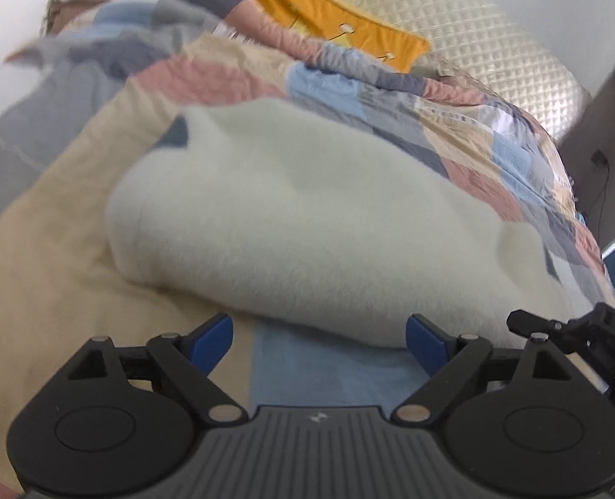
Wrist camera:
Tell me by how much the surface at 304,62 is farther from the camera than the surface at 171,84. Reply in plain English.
The difference in camera distance, the surface at 304,62 minus the surface at 171,84, is 26.9 centimetres.
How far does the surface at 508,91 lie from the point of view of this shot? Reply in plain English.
The distance between the lens and the surface at 508,91 is 108.2 centimetres.
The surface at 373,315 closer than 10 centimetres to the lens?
nope
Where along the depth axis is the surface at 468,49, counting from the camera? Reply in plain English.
The surface at 468,49 has a depth from the camera of 98.7 centimetres.
